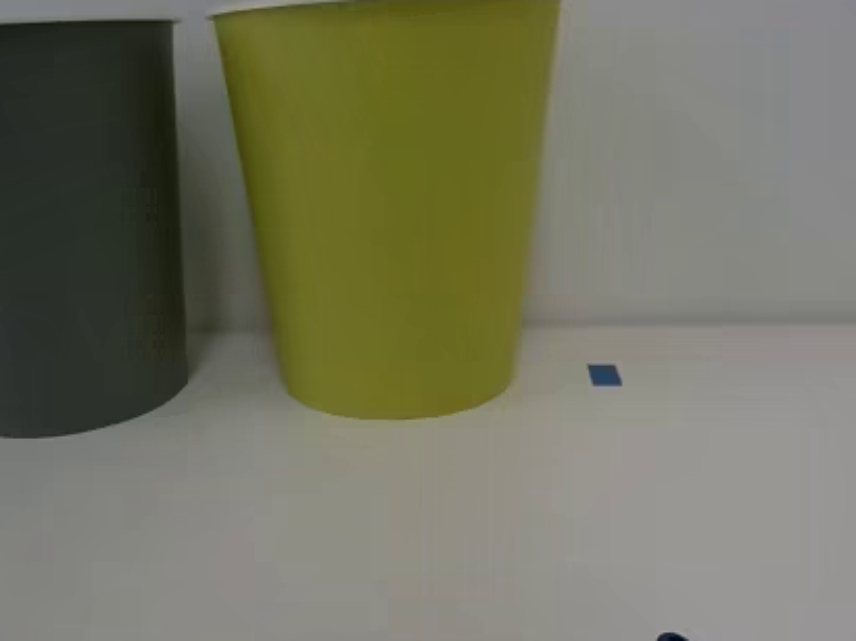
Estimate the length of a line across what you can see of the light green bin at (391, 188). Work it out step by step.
Physical size ≈ 16.5 cm
Edge pixels: (254, 213), (535, 200)
Apparent size = √((535 − 254)² + (213 − 200)²) = 281 px
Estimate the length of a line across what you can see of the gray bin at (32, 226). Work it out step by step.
Physical size ≈ 22.7 cm
Edge pixels: (10, 24), (28, 434)
Apparent size = √((28 − 10)² + (434 − 24)²) = 410 px
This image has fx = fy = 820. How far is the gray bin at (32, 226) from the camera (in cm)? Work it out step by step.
Depth = focal length × physical size / apparent size = 820 × 22.7 / 410 = 45.4 cm
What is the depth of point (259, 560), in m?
0.368
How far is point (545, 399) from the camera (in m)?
0.516
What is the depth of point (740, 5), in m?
0.532
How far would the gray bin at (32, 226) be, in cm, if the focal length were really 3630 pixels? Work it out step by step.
Depth = focal length × physical size / apparent size = 3630 × 22.7 / 410 = 201.0 cm
